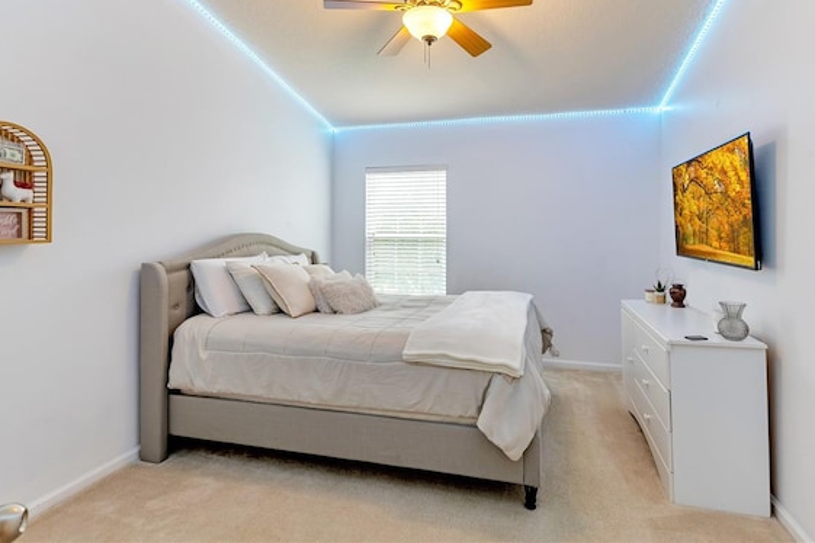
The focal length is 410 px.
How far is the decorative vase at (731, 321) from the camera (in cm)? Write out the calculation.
Endpoints: (733, 301), (733, 341)
Real size ≈ 19.1 cm
Apparent size = 341 - 301 = 40 px
Distance = focal length × real size / apparent size = 410 × 19.1 / 40 = 195.8 cm
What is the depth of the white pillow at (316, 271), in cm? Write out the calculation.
Endpoints: (304, 270), (333, 270)
Real size ≈ 22.0 cm
Apparent size = 333 - 304 = 29 px
Distance = focal length × real size / apparent size = 410 × 22.0 / 29 = 311.0 cm
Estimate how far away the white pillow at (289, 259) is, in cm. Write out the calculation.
Endpoints: (268, 261), (310, 258)
Real size ≈ 36.0 cm
Apparent size = √((310 - 268)² + (261 - 258)²) = 42 px
Distance = focal length × real size / apparent size = 410 × 36.0 / 42 = 351.4 cm
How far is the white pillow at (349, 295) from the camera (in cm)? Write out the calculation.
Endpoints: (321, 294), (375, 294)
Real size ≈ 36.5 cm
Apparent size = 375 - 321 = 54 px
Distance = focal length × real size / apparent size = 410 × 36.5 / 54 = 277.1 cm
